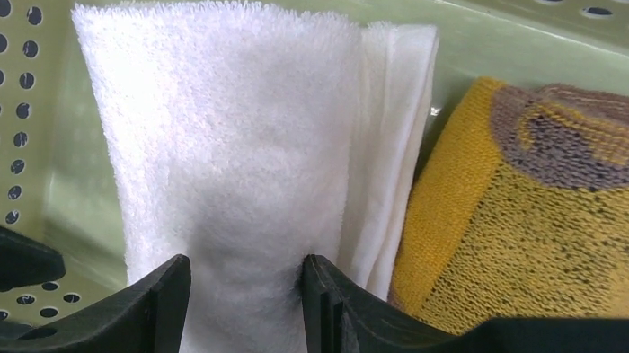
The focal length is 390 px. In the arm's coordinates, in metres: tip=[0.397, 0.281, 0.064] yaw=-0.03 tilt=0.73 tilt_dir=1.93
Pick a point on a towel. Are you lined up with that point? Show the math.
Towel: at (524, 244)
Where the gripper would land, going straight down: (244, 261)
Error right in the picture ≈ 0.091 m
Error up in the picture ≈ 0.016 m
Picture right, in the arm's axes = (cos(yaw), sin(yaw)) = (cos(-0.03), sin(-0.03)) = (1.000, -0.030)
Picture up, in the arm's axes = (-sin(yaw), cos(yaw)) = (0.030, 1.000)
Move = error right × picture right + error up × picture up = 0.091 × (1.000, -0.030) + 0.016 × (0.030, 1.000) = (0.091, 0.013) m
New position = tip + move = (0.397, 0.281) + (0.091, 0.013) = (0.488, 0.294) m
Distance to move = √(0.091² + 0.013²) = 0.092 m
Lined up (within 0.02 m)? 0.092 ≥ 0.02, so no
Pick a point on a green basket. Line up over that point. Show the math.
Green basket: at (534, 41)
Where the gripper would land, going straight down: (244, 261)
Error right in the picture ≈ 0.100 m
Error up in the picture ≈ 0.082 m
Picture right, in the arm's axes = (cos(yaw), sin(yaw)) = (cos(-0.03), sin(-0.03)) = (1.000, -0.030)
Picture up, in the arm's axes = (-sin(yaw), cos(yaw)) = (0.030, 1.000)
Move = error right × picture right + error up × picture up = 0.100 × (1.000, -0.030) + 0.082 × (0.030, 1.000) = (0.102, 0.079) m
New position = tip + move = (0.397, 0.281) + (0.102, 0.079) = (0.499, 0.360) m
Distance to move = √(0.102² + 0.079²) = 0.129 m
Already lined up (within 0.02 m)? 0.129 ≥ 0.02, so no
